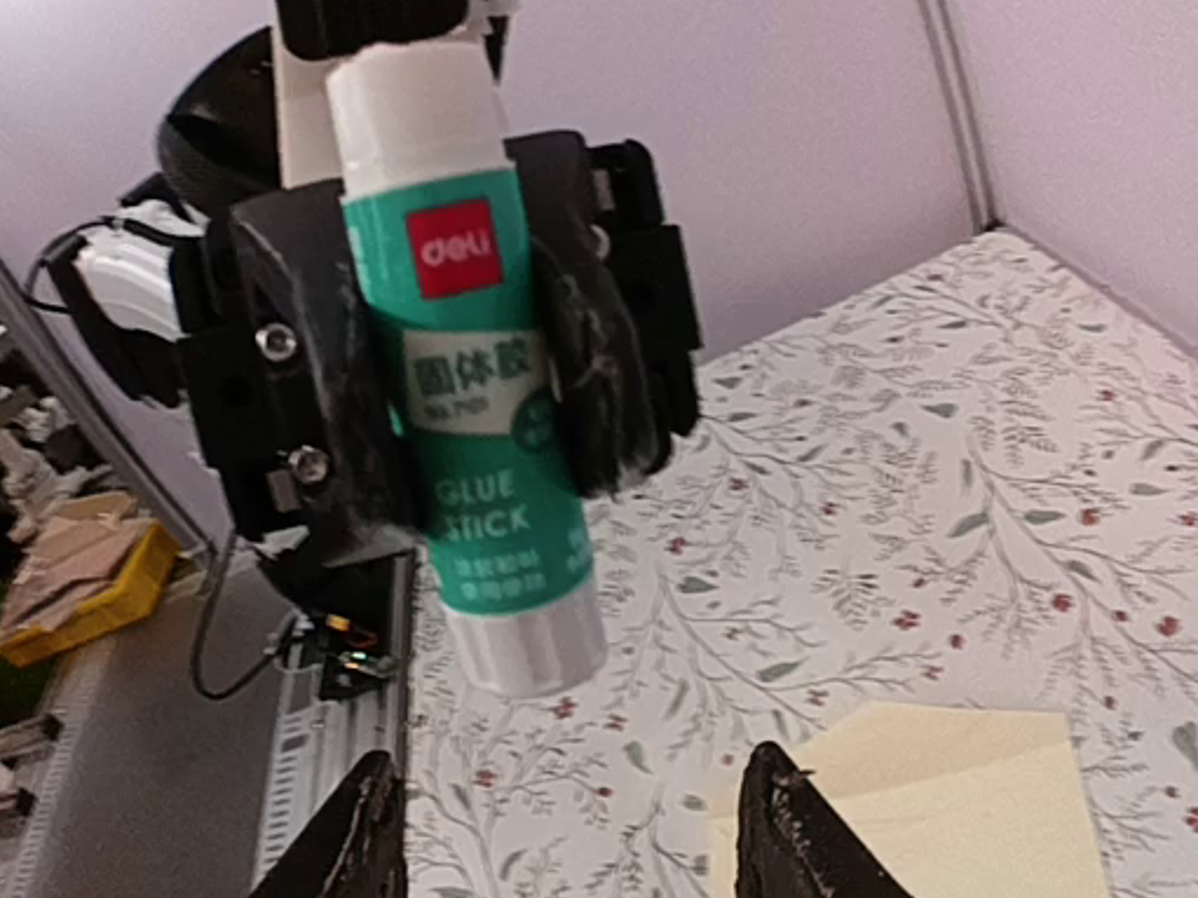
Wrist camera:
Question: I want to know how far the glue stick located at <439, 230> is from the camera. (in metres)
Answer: About 0.077 metres.

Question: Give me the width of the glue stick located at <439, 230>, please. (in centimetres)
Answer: About 1.6 centimetres.

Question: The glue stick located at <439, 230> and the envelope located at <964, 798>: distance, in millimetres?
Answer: Roughly 446 millimetres.

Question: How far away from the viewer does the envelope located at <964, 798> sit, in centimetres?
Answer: Roughly 36.1 centimetres.

